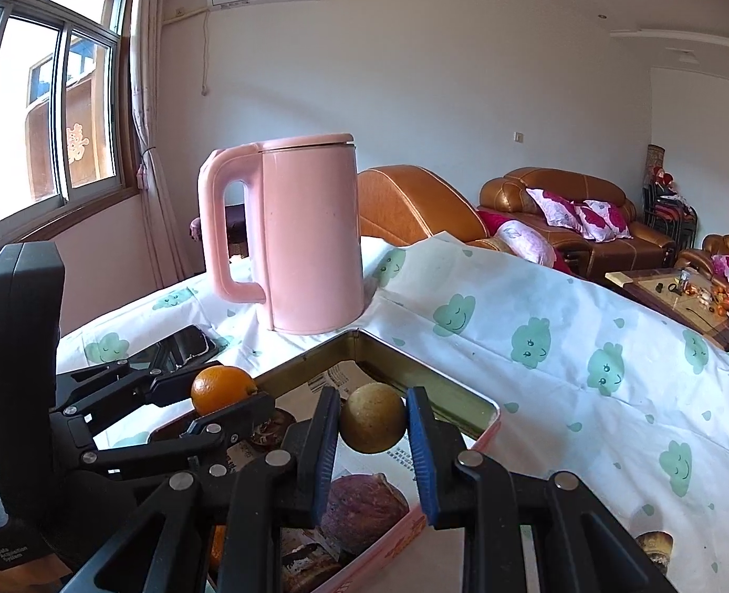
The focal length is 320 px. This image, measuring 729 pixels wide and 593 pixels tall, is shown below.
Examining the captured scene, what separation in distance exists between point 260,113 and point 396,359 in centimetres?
224.8

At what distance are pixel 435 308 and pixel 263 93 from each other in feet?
7.206

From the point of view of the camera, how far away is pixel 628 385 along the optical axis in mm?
237

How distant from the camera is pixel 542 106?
2.263 metres

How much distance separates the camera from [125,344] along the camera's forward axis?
30.9cm

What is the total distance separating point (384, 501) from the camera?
13.6 centimetres

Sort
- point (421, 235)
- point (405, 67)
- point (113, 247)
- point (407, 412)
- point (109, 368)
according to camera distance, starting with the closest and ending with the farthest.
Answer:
1. point (407, 412)
2. point (109, 368)
3. point (421, 235)
4. point (113, 247)
5. point (405, 67)

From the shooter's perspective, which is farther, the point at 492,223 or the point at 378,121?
the point at 378,121

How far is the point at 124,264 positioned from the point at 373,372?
178.4 cm

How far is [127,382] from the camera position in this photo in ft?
0.451

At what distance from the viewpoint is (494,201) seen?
7.606 feet

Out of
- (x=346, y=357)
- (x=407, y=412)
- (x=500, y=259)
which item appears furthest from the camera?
(x=500, y=259)

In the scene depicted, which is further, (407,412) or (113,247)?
(113,247)

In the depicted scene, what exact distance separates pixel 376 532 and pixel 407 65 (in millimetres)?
2631

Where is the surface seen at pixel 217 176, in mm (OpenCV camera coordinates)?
(-135, -111, 261)

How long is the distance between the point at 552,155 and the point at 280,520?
332.9 cm

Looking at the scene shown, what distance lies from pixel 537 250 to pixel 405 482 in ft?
4.138

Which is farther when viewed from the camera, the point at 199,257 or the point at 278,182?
the point at 199,257

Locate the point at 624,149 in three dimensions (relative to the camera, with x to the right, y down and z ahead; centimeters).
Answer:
(303.3, -179.5, 256.5)

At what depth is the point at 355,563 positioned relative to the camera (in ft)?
0.352

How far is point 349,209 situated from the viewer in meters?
0.335

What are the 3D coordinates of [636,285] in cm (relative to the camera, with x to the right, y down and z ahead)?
(136.7, -7.7, 119.3)

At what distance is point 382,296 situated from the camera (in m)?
0.399
